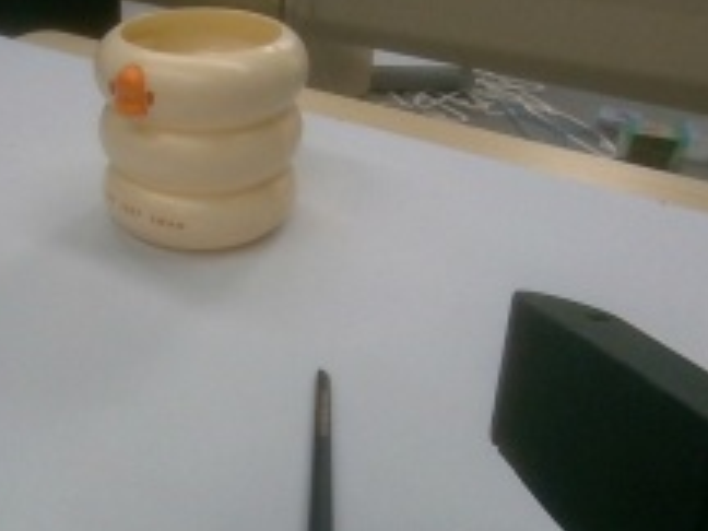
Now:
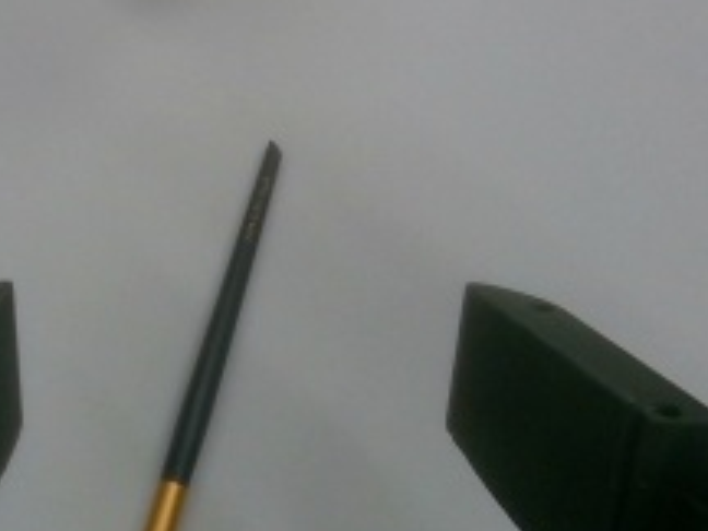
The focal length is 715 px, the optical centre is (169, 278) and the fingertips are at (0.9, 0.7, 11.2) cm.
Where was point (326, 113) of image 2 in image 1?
[356, 346]
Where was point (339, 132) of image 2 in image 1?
[370, 357]
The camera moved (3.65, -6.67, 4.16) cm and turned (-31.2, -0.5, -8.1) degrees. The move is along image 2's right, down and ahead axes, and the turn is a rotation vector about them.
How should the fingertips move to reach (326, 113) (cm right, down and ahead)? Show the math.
In image 1: (356, 346)
Lens distortion: small
With the camera's turn undone = (356, 346) rotated by (31.2, 0.5, 8.1) degrees = (398, -35)
Shift in y = -35 − 113 = -148 px
Pixels from centre = -35 − 278 = -313 px
Depth = (focal length × move down − pixels from centre × move ahead) ÷ shift = (715 × (-6.67) − (-313) × 4.16) ÷ (-148) = (-4769.05 − (-1302.08)) ÷ (-148) = -3466.97 ÷ (-148) = 23.4 cm
Right of the camera = (x − centre x) × depth ÷ focal length = (326 − 169) × 23.4 ÷ 715 = 5.1 cm
Down from the camera = (y − centre y) × depth ÷ focal length = (113 − 278) × 23.4 ÷ 715 = -5.4 cm
From the fingertips = (right, down, depth) − fingertips = (5.1, -5.4, 23.4) − (0.9, 0.7, 11.2) = (4.2, -6.1, 12.2) cm
Between the fingers? no
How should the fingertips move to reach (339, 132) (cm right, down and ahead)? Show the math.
In image 1: (370, 357)
Lens distortion: small
With the camera's turn undone = (370, 357) rotated by (31.2, 0.5, 8.1) degrees = (409, -20)
Shift in y = -20 − 132 = -152 px
Pixels from centre = -20 − 278 = -298 px
Depth = (focal length × move down − pixels from centre × move ahead) ÷ shift = (715 × (-6.67) − (-298) × 4.16) ÷ (-152) = (-4769.05 − (-1239.68)) ÷ (-152) = -3529.37 ÷ (-152) = 23.2 cm
Right of the camera = (x − centre x) × depth ÷ focal length = (339 − 169) × 23.2 ÷ 715 = 5.5 cm
Down from the camera = (y − centre y) × depth ÷ focal length = (132 − 278) × 23.2 ÷ 715 = -4.7 cm
From the fingertips = (right, down, depth) − fingertips = (5.5, -4.7, 23.2) − (0.9, 0.7, 11.2) = (4.6, -5.4, 12.0) cm
Between the fingers? no
